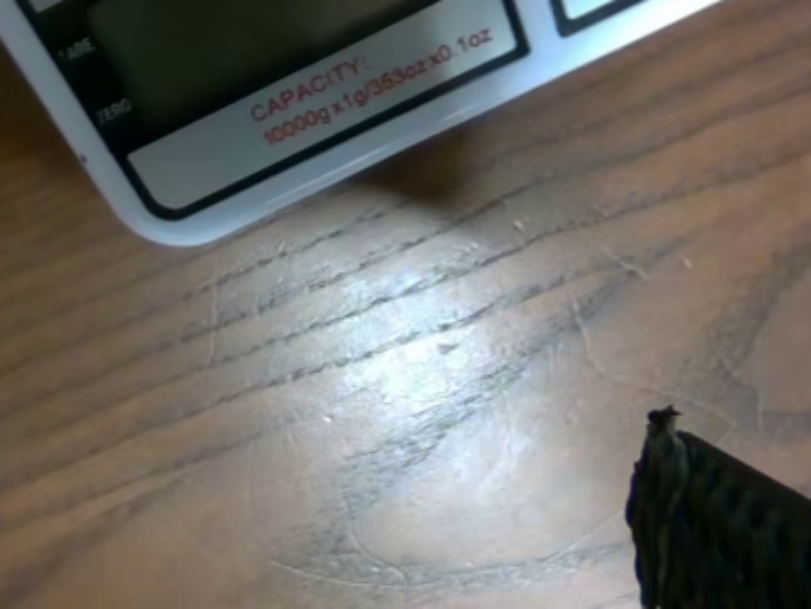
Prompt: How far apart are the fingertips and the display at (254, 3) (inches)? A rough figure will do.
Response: 3

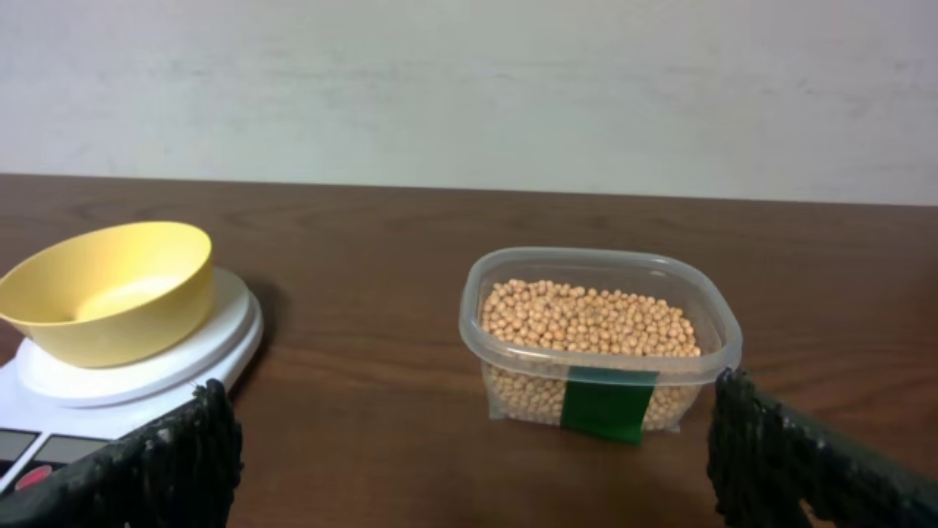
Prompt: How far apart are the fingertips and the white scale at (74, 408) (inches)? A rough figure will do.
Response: 12

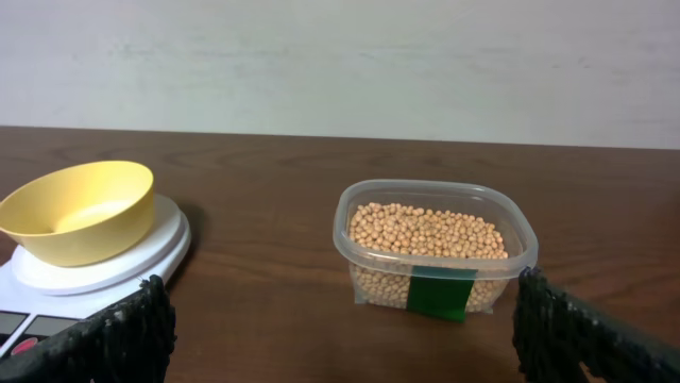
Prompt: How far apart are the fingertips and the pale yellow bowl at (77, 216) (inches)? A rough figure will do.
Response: 14

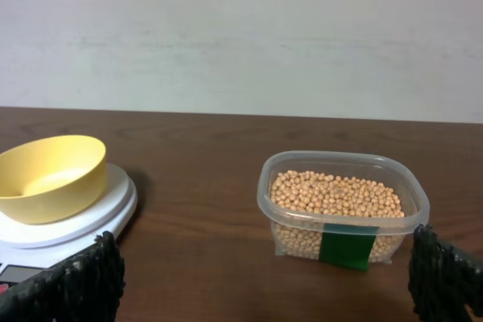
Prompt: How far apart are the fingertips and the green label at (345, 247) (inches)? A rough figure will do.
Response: 8

